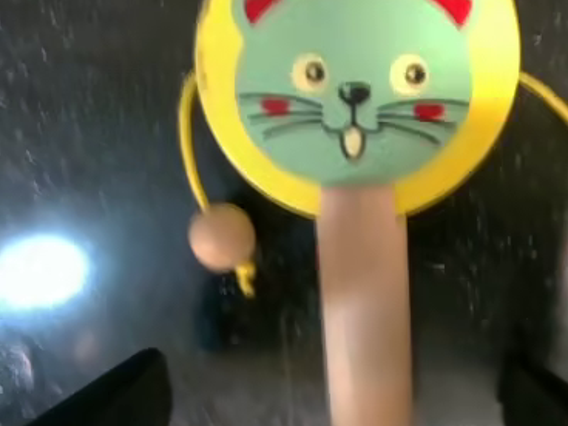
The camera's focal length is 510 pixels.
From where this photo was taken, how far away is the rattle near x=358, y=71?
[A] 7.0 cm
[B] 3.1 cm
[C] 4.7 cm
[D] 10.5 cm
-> A
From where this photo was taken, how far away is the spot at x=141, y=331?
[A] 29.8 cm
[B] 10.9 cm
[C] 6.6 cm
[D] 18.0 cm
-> B
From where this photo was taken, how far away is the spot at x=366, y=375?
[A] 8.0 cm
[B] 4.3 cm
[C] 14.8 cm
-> A
